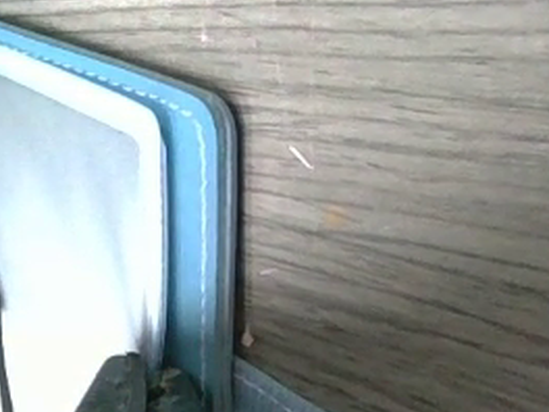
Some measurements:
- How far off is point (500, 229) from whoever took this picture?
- Estimated at 0.097 m.
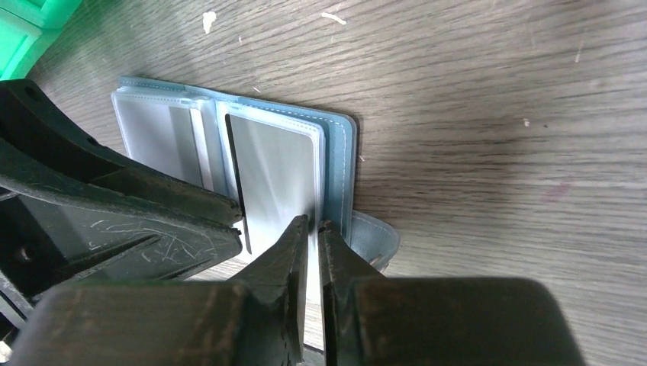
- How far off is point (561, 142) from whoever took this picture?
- Estimated at 0.091 m.
